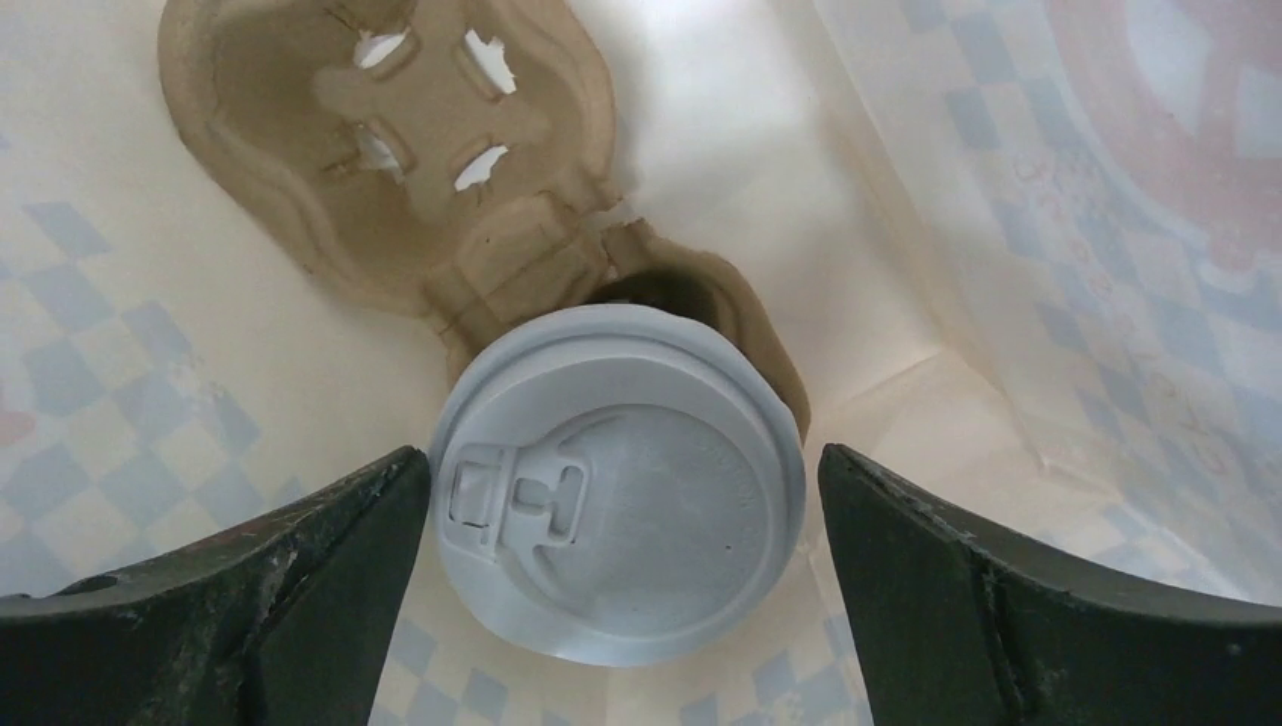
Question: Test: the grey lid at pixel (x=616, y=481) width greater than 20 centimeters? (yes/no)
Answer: no

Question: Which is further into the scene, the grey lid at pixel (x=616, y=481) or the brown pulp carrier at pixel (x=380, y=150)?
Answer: The brown pulp carrier is the more distant one.

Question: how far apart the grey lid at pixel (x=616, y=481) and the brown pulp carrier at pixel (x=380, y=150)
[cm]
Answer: That's roughly 14.7 centimeters.

